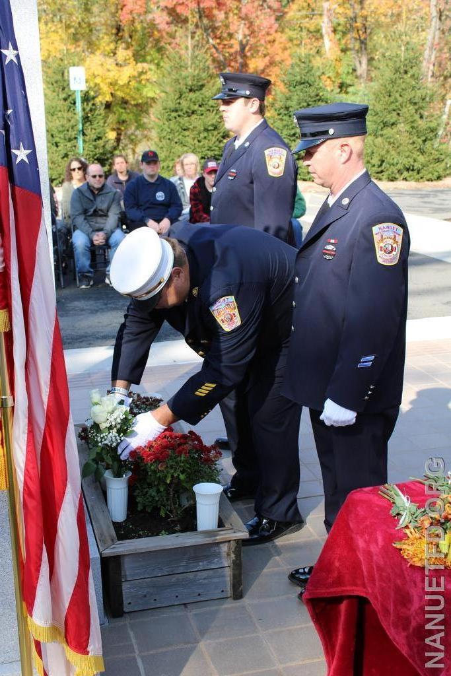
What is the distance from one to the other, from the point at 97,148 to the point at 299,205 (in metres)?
14.0

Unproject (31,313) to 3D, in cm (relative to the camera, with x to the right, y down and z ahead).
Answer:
(-59, -7, 236)

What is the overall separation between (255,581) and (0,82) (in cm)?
249

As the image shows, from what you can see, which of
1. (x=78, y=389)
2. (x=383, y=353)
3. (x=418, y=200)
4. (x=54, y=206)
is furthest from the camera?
(x=418, y=200)

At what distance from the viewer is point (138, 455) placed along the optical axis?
3.57 metres

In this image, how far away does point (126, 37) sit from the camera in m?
26.2

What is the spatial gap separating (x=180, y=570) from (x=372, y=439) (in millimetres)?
1005

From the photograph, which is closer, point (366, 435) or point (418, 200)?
point (366, 435)

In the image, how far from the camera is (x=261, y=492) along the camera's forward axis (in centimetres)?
404

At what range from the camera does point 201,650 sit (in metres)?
3.17

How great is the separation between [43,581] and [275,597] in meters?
1.40

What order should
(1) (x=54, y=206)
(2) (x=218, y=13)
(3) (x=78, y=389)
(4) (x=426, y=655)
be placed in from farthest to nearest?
(2) (x=218, y=13)
(1) (x=54, y=206)
(3) (x=78, y=389)
(4) (x=426, y=655)

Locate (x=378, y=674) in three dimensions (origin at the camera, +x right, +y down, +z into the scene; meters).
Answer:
(0.47, 1.03, 2.39)

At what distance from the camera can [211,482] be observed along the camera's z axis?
3650mm

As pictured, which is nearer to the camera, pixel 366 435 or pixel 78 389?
pixel 366 435

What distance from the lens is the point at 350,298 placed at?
3084 millimetres

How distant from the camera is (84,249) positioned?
10.4 metres

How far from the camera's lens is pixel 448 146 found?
2531 centimetres

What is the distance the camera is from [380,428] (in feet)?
10.9

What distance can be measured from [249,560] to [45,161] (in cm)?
215

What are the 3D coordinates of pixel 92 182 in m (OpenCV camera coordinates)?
(-1.77, -2.07, 10.38)

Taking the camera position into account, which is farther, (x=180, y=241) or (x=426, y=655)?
(x=180, y=241)

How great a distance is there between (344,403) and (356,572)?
0.91m
